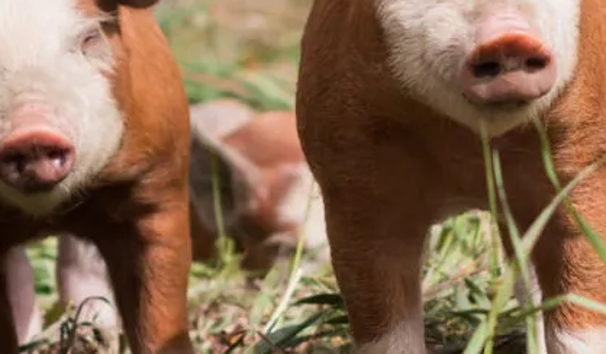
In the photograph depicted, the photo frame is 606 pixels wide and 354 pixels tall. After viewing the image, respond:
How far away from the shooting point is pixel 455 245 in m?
3.99

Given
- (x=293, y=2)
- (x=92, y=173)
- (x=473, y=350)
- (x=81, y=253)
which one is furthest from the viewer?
(x=293, y=2)

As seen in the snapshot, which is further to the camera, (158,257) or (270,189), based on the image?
(270,189)

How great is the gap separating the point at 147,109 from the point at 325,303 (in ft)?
1.70

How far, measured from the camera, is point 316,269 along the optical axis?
4.31 m

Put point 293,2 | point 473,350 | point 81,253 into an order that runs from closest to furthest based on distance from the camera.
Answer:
1. point 473,350
2. point 81,253
3. point 293,2

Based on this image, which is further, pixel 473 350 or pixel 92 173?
pixel 92 173

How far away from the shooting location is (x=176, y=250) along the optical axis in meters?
3.34

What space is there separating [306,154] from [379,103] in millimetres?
231

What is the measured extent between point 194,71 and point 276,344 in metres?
2.76

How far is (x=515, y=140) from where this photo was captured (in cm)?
266

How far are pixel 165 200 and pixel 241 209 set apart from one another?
1.27 meters

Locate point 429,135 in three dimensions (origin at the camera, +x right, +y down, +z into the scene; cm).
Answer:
(20, -6, 264)

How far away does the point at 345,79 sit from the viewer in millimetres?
2657

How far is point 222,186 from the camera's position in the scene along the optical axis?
467 cm

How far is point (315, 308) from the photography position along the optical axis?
149 inches

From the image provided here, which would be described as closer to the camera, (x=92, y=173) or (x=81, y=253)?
(x=92, y=173)

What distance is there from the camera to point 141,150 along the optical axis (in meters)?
3.27

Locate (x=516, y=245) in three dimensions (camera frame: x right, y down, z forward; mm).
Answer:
(304, 97, 2446)

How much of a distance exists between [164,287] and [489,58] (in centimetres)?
115

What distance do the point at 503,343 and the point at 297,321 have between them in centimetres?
43

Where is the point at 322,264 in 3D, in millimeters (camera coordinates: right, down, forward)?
(49, 219, 4309)

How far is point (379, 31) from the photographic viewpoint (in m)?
2.58
